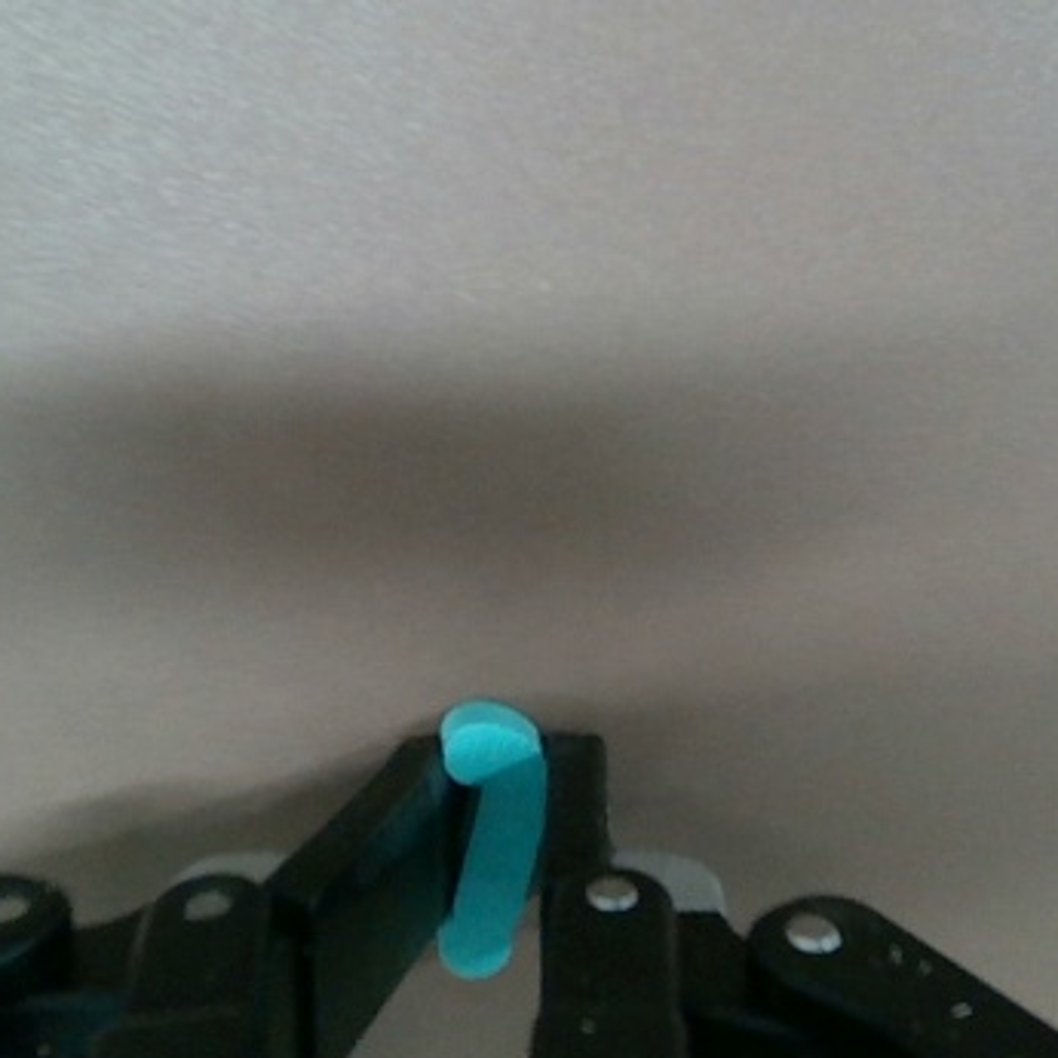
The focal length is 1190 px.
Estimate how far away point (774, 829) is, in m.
0.166
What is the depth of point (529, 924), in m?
0.158
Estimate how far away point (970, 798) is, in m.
0.172
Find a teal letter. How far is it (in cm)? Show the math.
Position in the image: (489, 835)
Edge pixels: (490, 977), (494, 704)
Span in the image = √((494 - 490)² + (977 - 704)²) = 273 px
Actual span ≈ 3.2 cm
Distance = focal length × actual span / span in the image = 1190 × 3.2 / 273 = 13.9 cm
